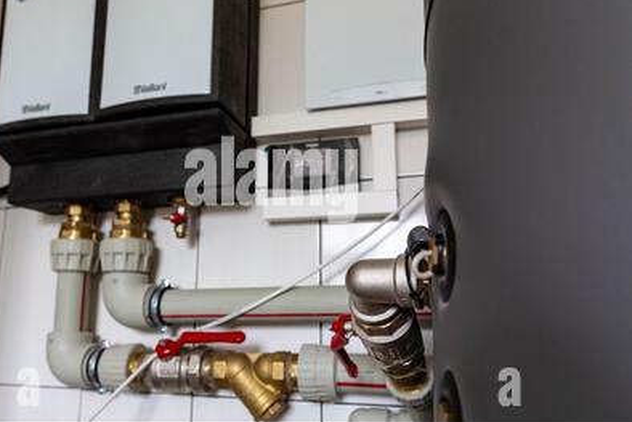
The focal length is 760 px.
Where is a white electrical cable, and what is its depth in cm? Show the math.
Position in the image: (265, 299)
Endpoints: (89, 421), (422, 193)
Span in pixels = √((422 − 89)² + (421 − 193)²) = 404 px
True span ≈ 71.2 cm
Depth = focal length × true span / span in pixels = 760 × 71.2 / 404 = 133.9 cm
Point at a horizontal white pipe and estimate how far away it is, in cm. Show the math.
Position in the image: (243, 297)
Endpoints: (161, 307), (347, 304)
Span in pixels = √((347 − 161)² + (307 − 304)²) = 186 px
True span ≈ 32.6 cm
Depth = focal length × true span / span in pixels = 760 × 32.6 / 186 = 133.2 cm
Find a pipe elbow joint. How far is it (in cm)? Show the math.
Position in the image: (127, 279)
Endpoints: (124, 238), (130, 328)
Span in pixels = √((130 − 124)² + (328 − 238)²) = 90 px
True span ≈ 16.7 cm
Depth = focal length × true span / span in pixels = 760 × 16.7 / 90 = 141.0 cm
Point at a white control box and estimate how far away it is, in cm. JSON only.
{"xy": [47, 45], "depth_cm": 143.9}
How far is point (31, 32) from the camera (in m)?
1.455
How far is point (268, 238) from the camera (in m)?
1.418
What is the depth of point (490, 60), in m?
0.737
